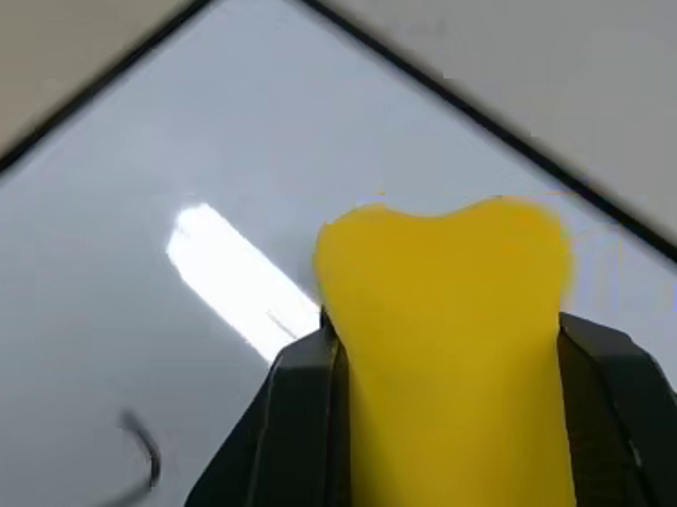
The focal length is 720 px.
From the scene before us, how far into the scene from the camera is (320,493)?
6.4 centimetres

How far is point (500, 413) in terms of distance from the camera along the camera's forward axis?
0.090 m

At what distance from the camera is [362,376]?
0.092 m

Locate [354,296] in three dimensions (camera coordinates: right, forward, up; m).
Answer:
(0.002, 0.098, -0.006)

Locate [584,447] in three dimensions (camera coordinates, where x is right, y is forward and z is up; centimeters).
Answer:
(2.9, 8.1, -2.3)

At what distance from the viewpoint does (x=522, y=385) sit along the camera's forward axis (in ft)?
0.300

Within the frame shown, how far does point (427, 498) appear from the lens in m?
0.086

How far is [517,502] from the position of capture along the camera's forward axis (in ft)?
0.278

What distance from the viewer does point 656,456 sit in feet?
0.212

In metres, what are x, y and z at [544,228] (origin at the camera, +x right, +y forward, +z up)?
(0.029, 0.102, 0.003)

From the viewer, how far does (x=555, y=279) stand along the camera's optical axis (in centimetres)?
9.8

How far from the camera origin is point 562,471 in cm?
8.6
